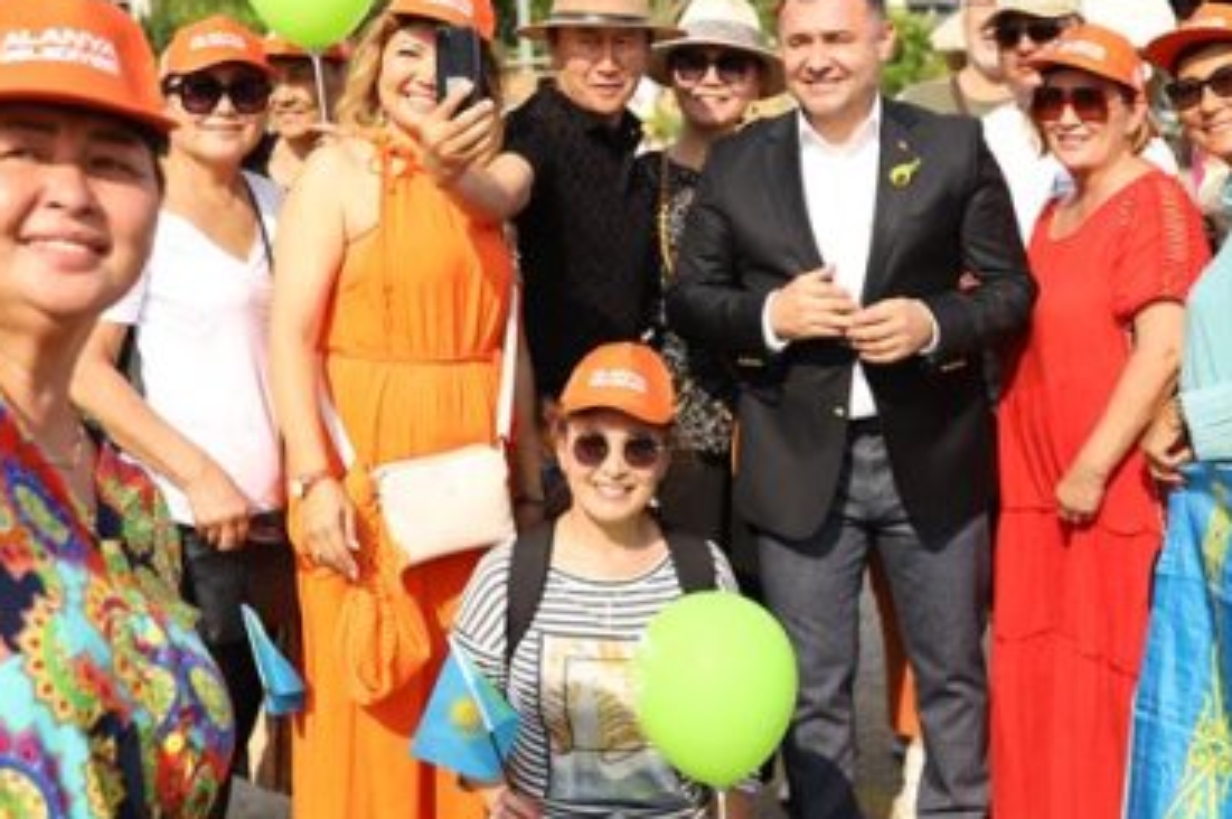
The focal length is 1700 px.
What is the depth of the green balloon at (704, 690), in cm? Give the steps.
Endpoints: (714, 589), (714, 791)
True size ≈ 35.2 cm
Size in pixels = 791 - 589 = 202 px
Distance = focal length * true size / size in pixels = 1700 * 35.2 / 202 = 296.2 cm
